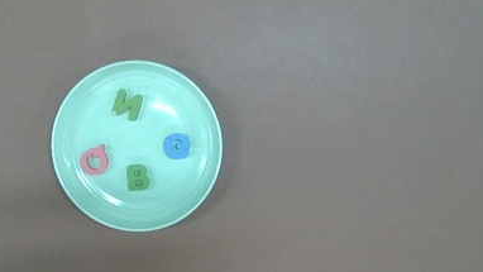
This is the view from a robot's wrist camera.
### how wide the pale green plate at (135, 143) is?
Approx. 198 millimeters

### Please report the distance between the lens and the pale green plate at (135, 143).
Approx. 588 millimeters

